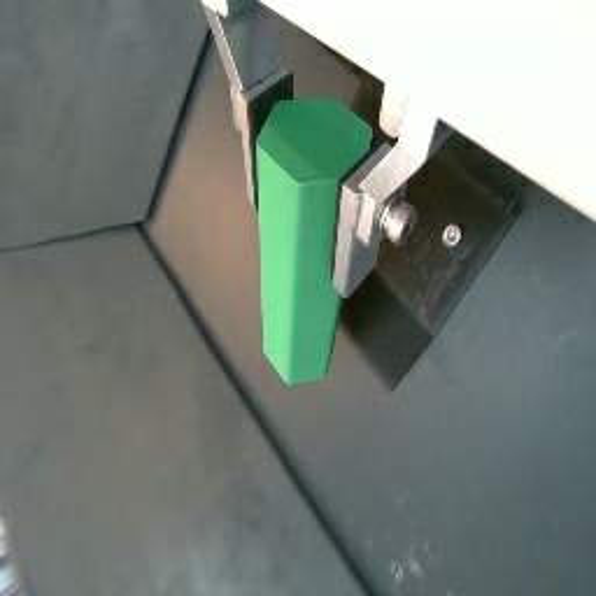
Pixel x=31, y=306 vs pixel x=261, y=464: is the first one nearer the camera? Write 1 for yes and 0 for no.
Answer:
0
Figure out whether pixel x=138, y=61 or pixel x=524, y=238 is nearer the camera.
Answer:
pixel x=524, y=238
What's the camera's distance to pixel x=394, y=485?
Answer:
26.7 cm
what's the real distance pixel x=31, y=306 to pixel x=238, y=50
Answer:
36.4 cm
Depth estimate for pixel x=238, y=50, please.
Answer:
12.0 cm
Work out how far pixel x=250, y=338 is from the camera's viewpoint.
Answer:
33.2 cm
Pixel x=524, y=238 from pixel x=394, y=485, distance?
Answer:
15.4 cm
Straight-line distance, pixel x=138, y=61 to pixel x=261, y=464?
Answer:
29.3 cm
